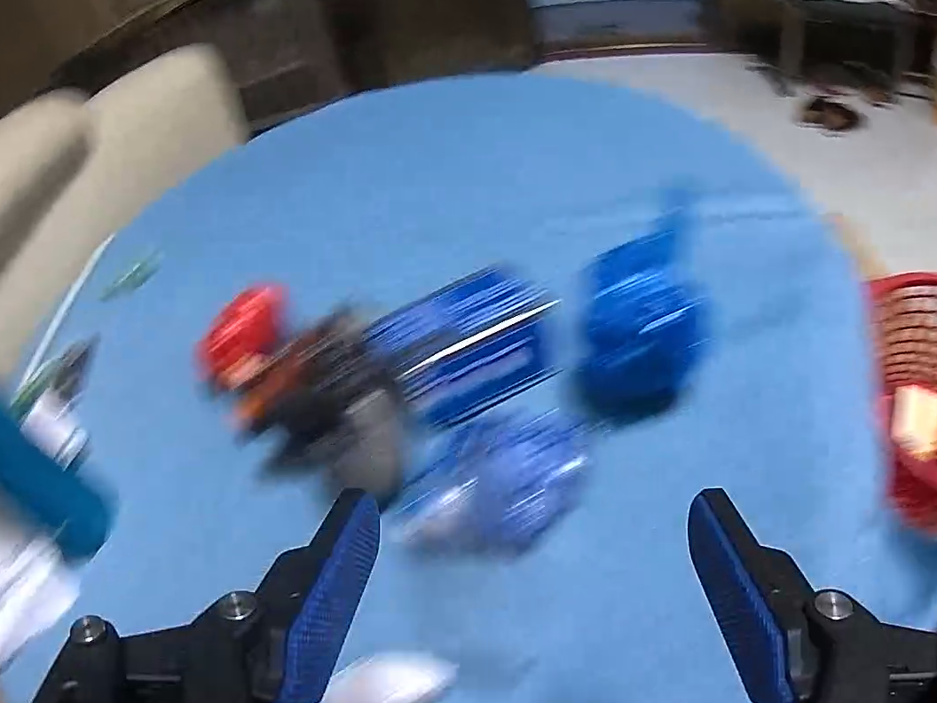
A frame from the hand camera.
1. The blue foil pack at (x=468, y=345) — how wide is it in reality?
About 10.3 centimetres.
2. Depth estimate for the blue foil pack at (x=468, y=345), please.
About 31.2 centimetres from the camera.
3. Kindly provide the distance between the white tissue at (x=375, y=702) and the blue foil pack at (x=468, y=345).
Looks like 19.9 centimetres.
4. distance from camera to the white tissue at (x=375, y=702)?
Somewhere near 20.7 centimetres.
